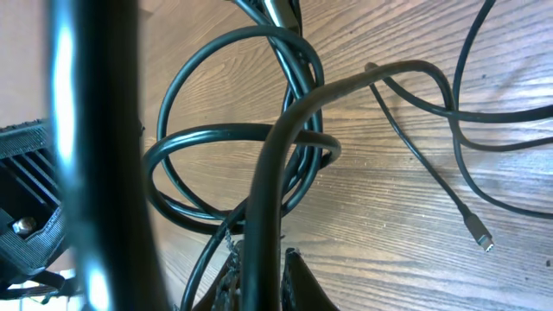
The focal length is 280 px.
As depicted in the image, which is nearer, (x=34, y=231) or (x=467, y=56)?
(x=34, y=231)

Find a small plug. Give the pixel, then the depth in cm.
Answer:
[480,236], 23.5 cm

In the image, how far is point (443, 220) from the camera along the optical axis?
0.258m

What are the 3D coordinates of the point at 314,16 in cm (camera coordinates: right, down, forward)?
(5.4, -18.5, 37.6)

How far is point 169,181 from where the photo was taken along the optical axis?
2.239ft

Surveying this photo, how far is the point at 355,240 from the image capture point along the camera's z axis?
1.067ft

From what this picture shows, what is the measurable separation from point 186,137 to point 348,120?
257 millimetres

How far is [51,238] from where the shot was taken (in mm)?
128

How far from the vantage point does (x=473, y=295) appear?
0.789 feet

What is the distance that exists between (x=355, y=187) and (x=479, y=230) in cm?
12.3

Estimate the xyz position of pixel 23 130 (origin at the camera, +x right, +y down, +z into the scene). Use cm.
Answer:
(-10.6, -1.0, 11.7)

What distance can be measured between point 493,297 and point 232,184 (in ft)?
1.267

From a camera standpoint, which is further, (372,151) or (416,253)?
(372,151)

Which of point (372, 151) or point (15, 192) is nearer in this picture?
point (15, 192)

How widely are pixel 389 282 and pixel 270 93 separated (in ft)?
0.986

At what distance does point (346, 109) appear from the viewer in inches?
13.28

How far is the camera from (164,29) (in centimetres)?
76.7

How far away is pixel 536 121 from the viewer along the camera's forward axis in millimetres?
213
